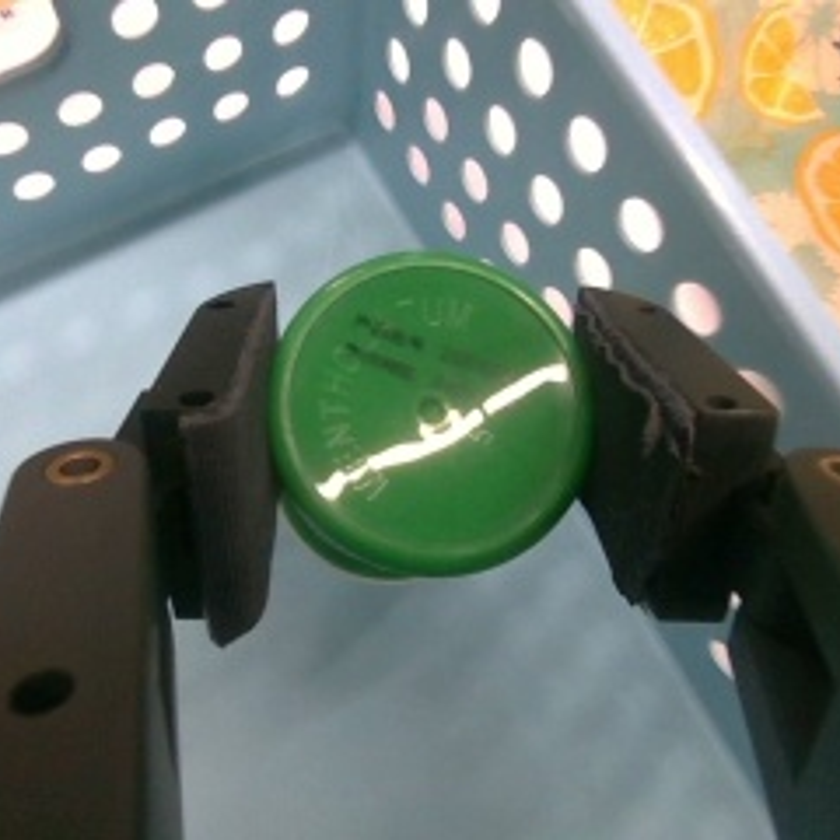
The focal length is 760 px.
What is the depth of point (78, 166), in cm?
15.5
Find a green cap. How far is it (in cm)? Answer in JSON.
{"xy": [428, 376], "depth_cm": 9.0}
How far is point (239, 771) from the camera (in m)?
0.152
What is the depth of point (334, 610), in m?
0.161
